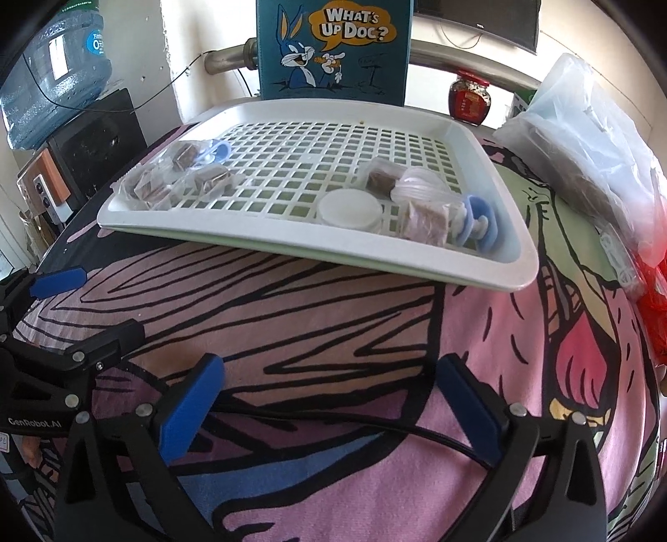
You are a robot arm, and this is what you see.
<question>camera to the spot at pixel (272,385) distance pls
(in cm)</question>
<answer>Estimated at 11 centimeters.</answer>
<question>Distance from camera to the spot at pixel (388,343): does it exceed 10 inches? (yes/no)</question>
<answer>no</answer>
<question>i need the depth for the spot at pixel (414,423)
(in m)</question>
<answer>It's roughly 0.10 meters from the lens.</answer>
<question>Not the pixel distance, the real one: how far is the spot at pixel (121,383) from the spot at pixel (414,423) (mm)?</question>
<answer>They're about 156 millimeters apart.</answer>
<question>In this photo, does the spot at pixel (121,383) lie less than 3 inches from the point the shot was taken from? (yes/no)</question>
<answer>no</answer>
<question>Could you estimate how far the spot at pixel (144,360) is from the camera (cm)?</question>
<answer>About 11 centimeters from the camera.</answer>
